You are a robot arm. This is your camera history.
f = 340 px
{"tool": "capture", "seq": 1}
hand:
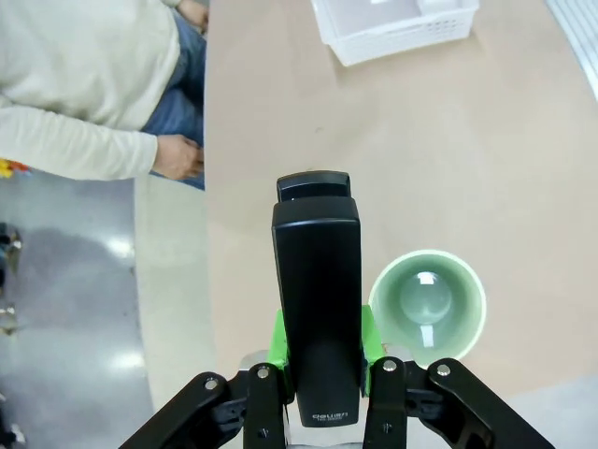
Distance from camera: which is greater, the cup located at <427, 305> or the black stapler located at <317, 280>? The cup is the farther one.
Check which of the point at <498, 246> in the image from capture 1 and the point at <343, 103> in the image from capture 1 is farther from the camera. Looks like the point at <343, 103> in the image from capture 1.
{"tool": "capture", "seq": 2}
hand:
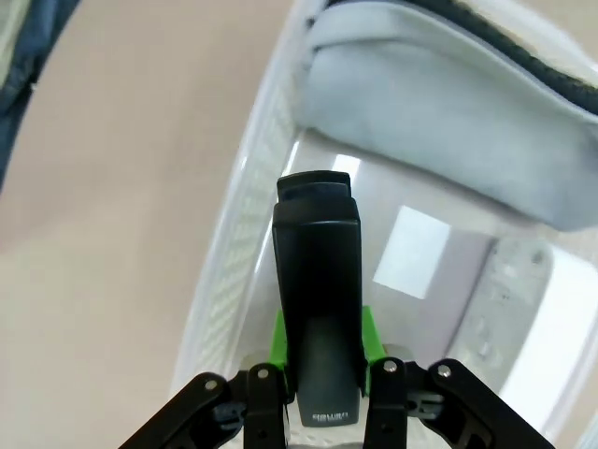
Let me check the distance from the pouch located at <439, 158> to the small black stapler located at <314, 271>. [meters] The distance is about 0.102 m.
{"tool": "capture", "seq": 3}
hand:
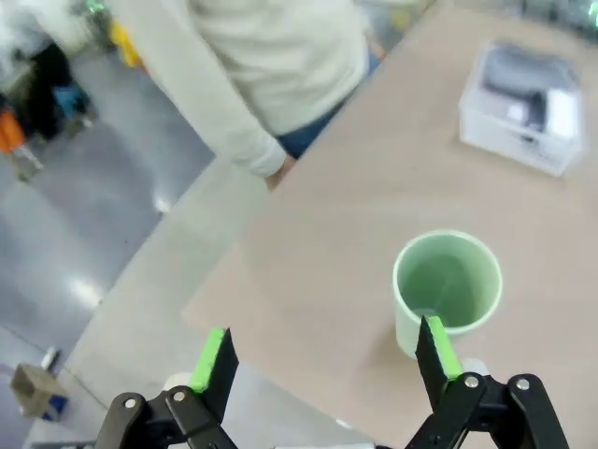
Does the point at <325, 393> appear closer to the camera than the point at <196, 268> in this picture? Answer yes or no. yes
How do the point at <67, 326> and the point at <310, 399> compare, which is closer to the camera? The point at <310, 399>.
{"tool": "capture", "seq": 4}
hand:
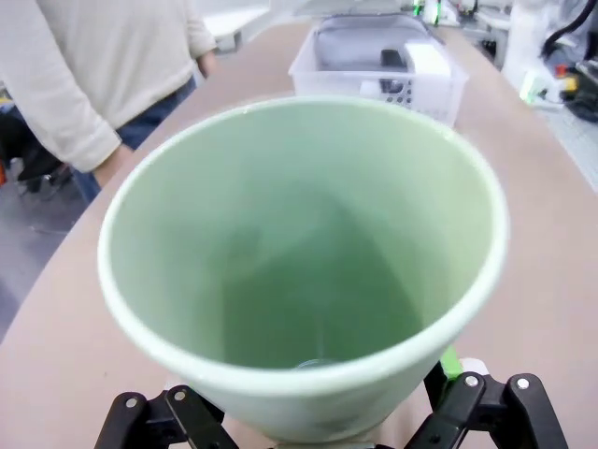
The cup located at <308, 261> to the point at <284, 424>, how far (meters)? It comes to 0.068 m.
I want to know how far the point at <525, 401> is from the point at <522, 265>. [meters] Estimated: 0.201 m.
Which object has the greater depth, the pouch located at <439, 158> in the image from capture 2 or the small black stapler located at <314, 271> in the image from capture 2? the pouch
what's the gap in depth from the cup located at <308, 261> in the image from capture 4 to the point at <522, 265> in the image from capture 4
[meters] 0.108 m, approximately.
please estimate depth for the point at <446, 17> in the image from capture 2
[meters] About 0.106 m from the camera.
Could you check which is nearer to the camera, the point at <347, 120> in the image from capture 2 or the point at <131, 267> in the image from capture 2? The point at <347, 120> in the image from capture 2.
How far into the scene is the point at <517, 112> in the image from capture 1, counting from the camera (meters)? Its depth is about 0.359 m.
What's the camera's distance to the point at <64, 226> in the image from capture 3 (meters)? Roughly 2.016 m.
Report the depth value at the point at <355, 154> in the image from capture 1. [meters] 0.427 m, roughly.
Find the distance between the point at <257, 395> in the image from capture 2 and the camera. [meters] Looks like 0.094 m.
